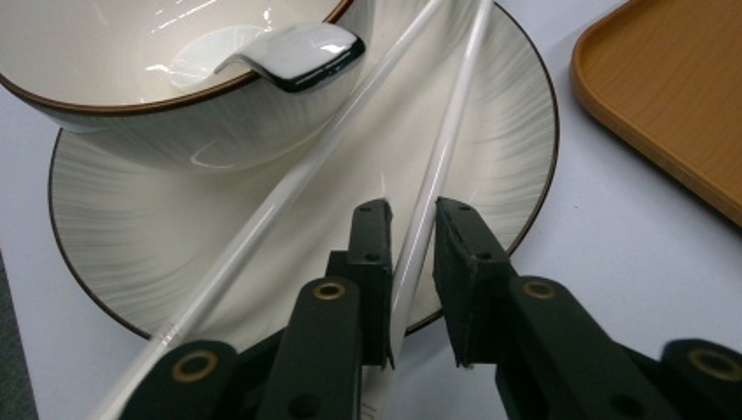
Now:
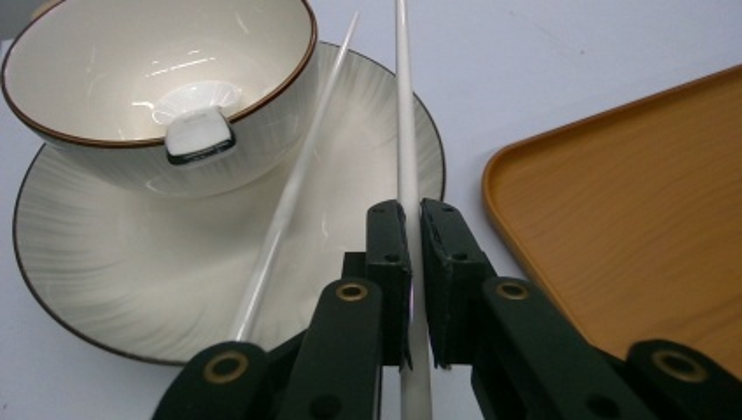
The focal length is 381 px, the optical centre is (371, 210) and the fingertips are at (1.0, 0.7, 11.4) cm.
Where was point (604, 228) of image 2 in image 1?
[730, 89]
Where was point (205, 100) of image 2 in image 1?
[228, 51]
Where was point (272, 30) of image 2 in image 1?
out of view
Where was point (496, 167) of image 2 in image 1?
[586, 48]
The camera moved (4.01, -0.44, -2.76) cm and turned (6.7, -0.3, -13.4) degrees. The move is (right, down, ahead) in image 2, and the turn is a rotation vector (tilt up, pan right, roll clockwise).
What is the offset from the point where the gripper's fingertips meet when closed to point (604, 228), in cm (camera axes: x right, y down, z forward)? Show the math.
Same point in image 1: (730, 89)
Lens distortion: small
Corrected for the turn = (730, 89) rotated by (-6.7, 0.3, 13.4) degrees = (741, 220)
Parallax in x = 741 − 604 = 137 px
Pixels from centre = 741 − 371 = 370 px
Depth = (focal length × move right − pixels from centre × move ahead) / parallax = (381 × 4.01 − 370 × (-2.76)) / 137 = (1527.81 − (-1021.2)) / 137 = 2549.01 / 137 = 18.6 cm
Right of the camera = (x − centre x) × depth / focal length = (604 − 371) × 18.6 / 381 = 11.4 cm
Down from the camera = (y − centre y) × depth / focal length = (228 − 210) × 18.6 / 381 = 0.9 cm
From the fingertips = (right, down, depth) − fingertips = (11.4, 0.9, 18.6) − (1.0, 0.7, 11.4) = (10.4, 0.2, 7.2) cm
Between the fingers? no
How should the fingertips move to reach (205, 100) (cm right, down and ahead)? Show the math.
Same point in image 1: (228, 51)
Lens distortion: small
Corrected for the turn = (228, 51) rotated by (-6.7, 0.3, 13.4) degrees = (270, 74)
Parallax in x = 270 − 205 = 65 px
Pixels from centre = 270 − 371 = -101 px
Depth = (focal length × move right − pixels from centre × move ahead) / parallax = (381 × 4.01 − (-101) × (-2.76)) / 65 = (1527.81 − 278.76) / 65 = 1249.05 / 65 = 19.2 cm
Right of the camera = (x − centre x) × depth / focal length = (205 − 371) × 19.2 / 381 = -8.4 cm
Down from the camera = (y − centre y) × depth / focal length = (100 − 210) × 19.2 / 381 = -5.5 cm
From the fingertips = (right, down, depth) − fingertips = (-8.4, -5.5, 19.2) − (1.0, 0.7, 11.4) = (-9.4, -6.2, 7.8) cm
Between the fingers? no
